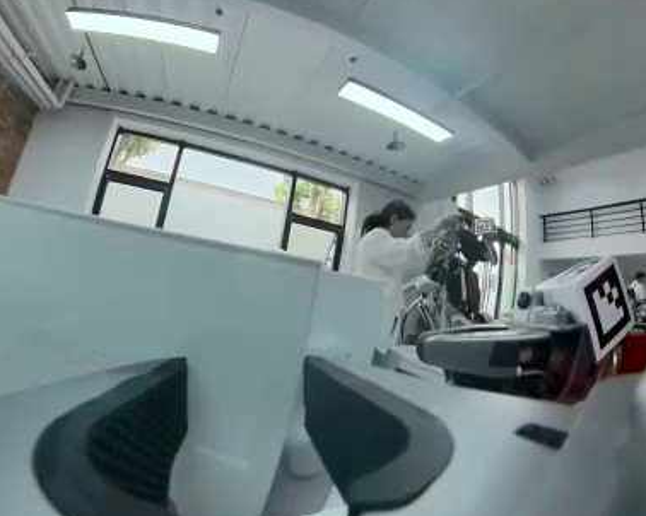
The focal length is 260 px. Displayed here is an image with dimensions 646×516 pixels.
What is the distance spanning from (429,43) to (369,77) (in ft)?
2.047

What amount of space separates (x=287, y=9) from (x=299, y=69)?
0.785m

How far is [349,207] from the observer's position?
12.955ft

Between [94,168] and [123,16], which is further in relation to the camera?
[94,168]

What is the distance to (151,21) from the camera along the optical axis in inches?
40.00

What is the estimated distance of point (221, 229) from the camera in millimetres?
3109

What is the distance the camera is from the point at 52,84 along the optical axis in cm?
154.9

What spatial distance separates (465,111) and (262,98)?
200.9 cm

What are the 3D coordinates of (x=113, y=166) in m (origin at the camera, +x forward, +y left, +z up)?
(2.376, 2.548, 1.147)

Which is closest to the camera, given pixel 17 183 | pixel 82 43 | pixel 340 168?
pixel 82 43

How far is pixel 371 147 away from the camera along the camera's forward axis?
342.4cm

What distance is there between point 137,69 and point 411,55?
2623mm

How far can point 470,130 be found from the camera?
2.692m

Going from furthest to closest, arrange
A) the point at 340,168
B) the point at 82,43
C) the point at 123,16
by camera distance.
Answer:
the point at 340,168 > the point at 82,43 > the point at 123,16

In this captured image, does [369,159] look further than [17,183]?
Yes

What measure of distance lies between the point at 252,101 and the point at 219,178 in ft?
3.584

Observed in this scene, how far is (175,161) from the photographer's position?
2.751m

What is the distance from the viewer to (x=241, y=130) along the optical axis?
2901 mm

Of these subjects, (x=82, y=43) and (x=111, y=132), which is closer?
(x=82, y=43)

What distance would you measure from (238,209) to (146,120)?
5.513ft

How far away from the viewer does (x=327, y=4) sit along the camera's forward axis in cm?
135.2

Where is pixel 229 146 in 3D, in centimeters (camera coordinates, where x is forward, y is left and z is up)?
(298.2, 114.7, 146.0)

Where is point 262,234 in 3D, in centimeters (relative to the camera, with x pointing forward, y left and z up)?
(339.2, 80.3, 30.8)
